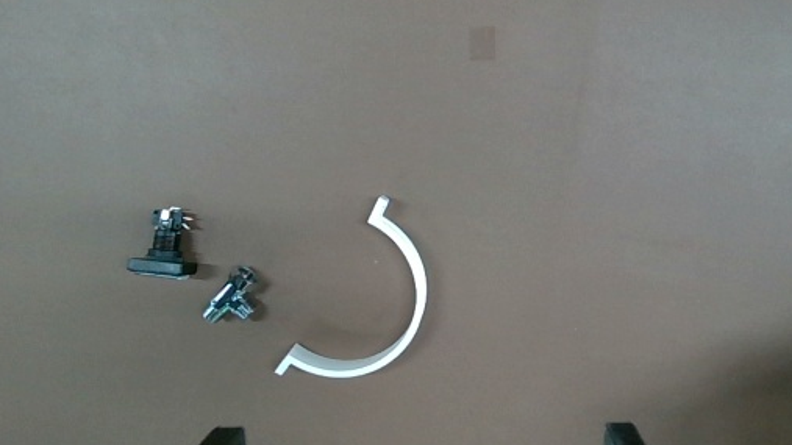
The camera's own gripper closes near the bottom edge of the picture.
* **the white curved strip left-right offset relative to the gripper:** left by 15 cm
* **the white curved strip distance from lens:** 57 cm
